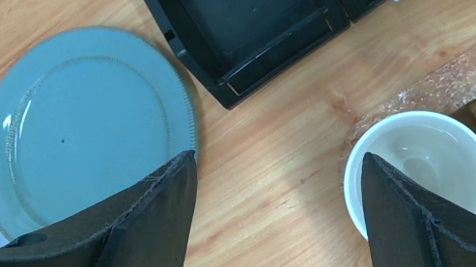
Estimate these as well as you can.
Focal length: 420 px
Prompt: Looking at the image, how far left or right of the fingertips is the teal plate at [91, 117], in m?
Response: My estimate is 0.177 metres left.

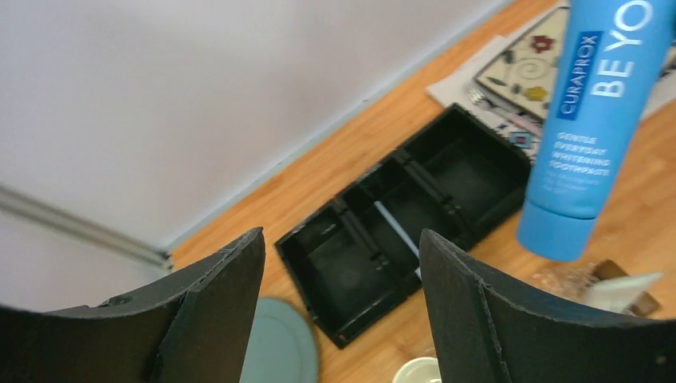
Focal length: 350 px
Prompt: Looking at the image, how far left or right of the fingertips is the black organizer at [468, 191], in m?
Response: My estimate is 0.196 metres right.

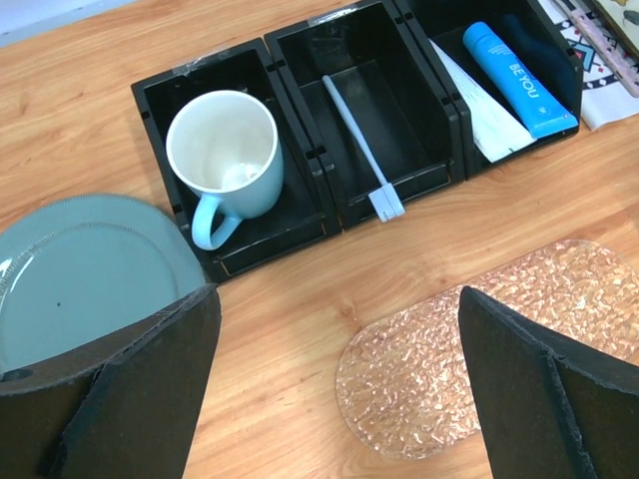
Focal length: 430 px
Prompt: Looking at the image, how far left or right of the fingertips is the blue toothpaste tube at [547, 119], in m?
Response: My estimate is 0.183 metres right.

